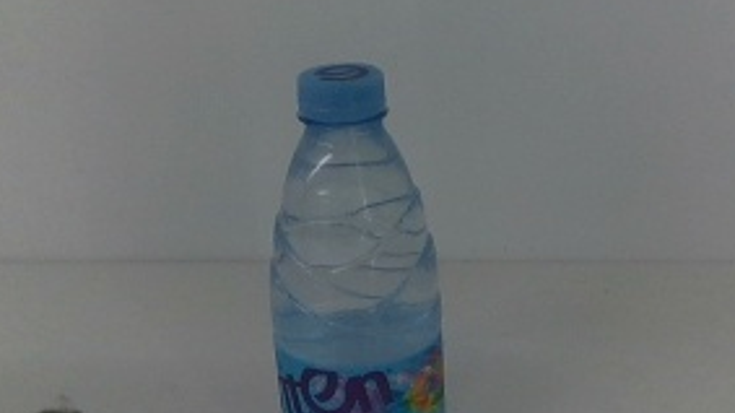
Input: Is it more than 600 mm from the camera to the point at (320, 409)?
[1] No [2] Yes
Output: [1]
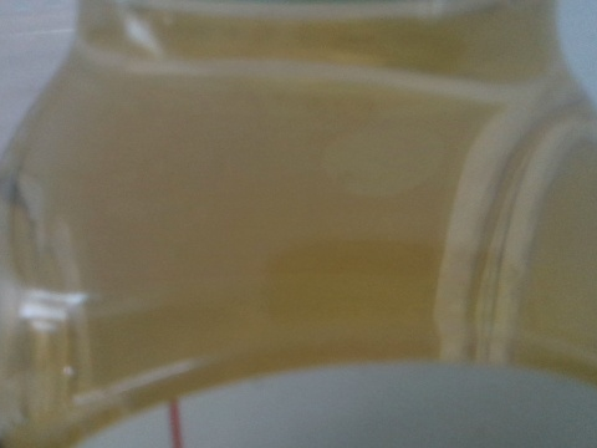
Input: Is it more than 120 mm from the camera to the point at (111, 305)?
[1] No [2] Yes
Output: [2]
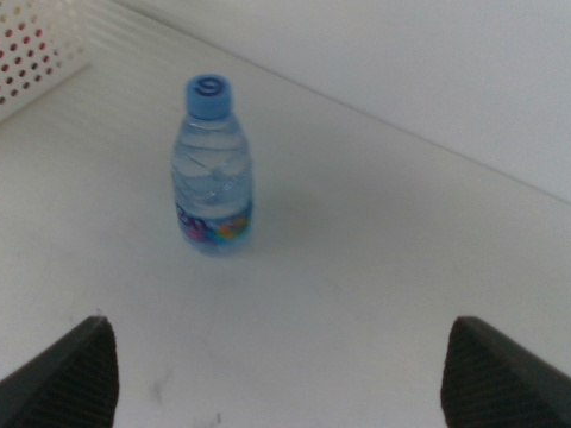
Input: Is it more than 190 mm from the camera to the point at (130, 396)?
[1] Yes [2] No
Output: [1]
